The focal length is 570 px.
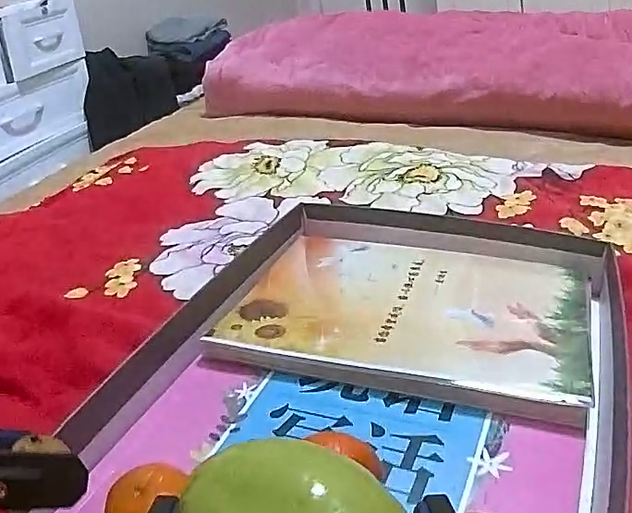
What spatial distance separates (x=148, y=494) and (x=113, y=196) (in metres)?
0.43

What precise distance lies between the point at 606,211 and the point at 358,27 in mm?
597

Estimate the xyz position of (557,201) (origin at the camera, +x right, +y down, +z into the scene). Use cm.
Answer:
(19.7, -5.1, 43.7)

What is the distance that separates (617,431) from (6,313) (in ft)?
1.30

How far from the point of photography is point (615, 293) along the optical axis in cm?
28.9

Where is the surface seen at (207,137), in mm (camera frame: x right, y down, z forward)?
(-150, -171, 777)

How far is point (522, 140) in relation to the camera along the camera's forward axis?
2.124 feet

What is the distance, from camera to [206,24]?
7.376ft

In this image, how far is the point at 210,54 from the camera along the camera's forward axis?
7.129 feet

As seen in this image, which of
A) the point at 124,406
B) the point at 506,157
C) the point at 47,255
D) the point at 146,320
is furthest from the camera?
the point at 506,157

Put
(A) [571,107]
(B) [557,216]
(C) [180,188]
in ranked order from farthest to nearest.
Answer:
(A) [571,107]
(C) [180,188]
(B) [557,216]

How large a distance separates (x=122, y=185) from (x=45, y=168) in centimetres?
103.6

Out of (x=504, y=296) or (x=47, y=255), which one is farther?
(x=47, y=255)

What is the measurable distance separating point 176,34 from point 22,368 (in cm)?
216.9

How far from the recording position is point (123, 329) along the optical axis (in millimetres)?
334

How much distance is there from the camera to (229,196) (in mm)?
506

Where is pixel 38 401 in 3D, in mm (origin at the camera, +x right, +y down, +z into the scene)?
(-168, 82, 305)

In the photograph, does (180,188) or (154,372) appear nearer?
(154,372)

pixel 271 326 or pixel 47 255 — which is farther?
pixel 47 255

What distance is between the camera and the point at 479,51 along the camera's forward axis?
2.430 ft

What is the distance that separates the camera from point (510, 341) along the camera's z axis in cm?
28.5

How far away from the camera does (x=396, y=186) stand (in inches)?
19.88

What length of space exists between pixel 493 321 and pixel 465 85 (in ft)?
1.57
